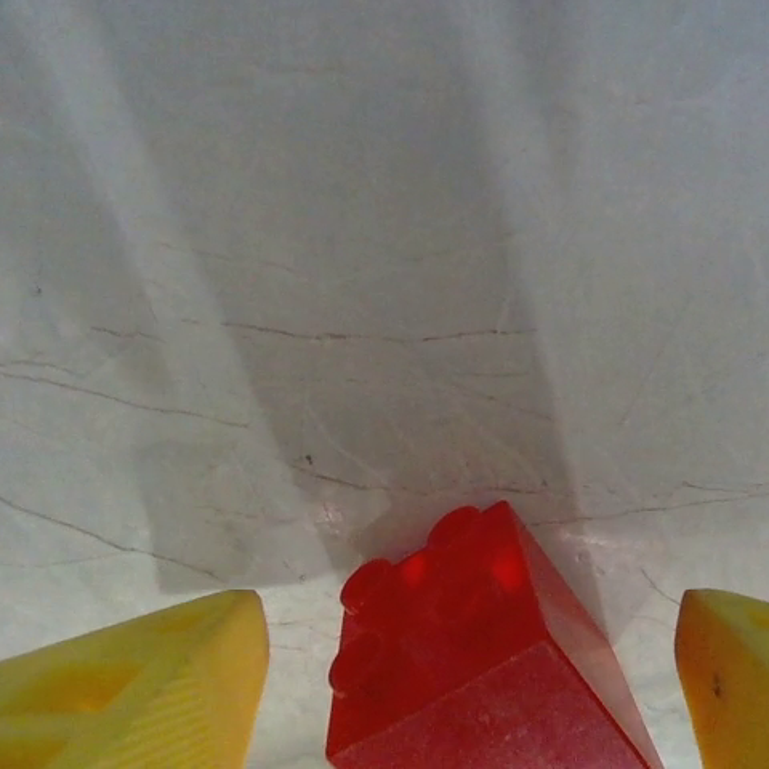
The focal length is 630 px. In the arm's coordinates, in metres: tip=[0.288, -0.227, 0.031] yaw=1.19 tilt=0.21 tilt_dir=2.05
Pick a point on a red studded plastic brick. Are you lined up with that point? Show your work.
Red studded plastic brick: pixel (475, 664)
Spot straight below the gripper: (470, 624)
Offset right in the picture ~ -0.002 m
Offset up in the picture ~ 0.007 m, after correcting for the viewing angle (in raw pixels, the point is below the landing spot)
Picture right, in the arm's axes = (cos(yaw), sin(yaw)) = (cos(1.19), sin(1.19)) = (0.372, 0.928)
Picture up, in the arm's axes = (-sin(yaw), cos(yaw)) = (-0.928, 0.372)
Move = offset right * picture right + offset up * picture up = -0.002 * (0.372, 0.928) + 0.007 * (-0.928, 0.372) = (-0.007, 0.001) m
New position = tip + move = (0.288, -0.227) + (-0.007, 0.001) = (0.281, -0.226) m
Distance to move = sqrt((-0.007)**2 + 0.001**2) = 0.007 m
Lined up (within 0.02 m)? 0.007 < 0.02, so yes
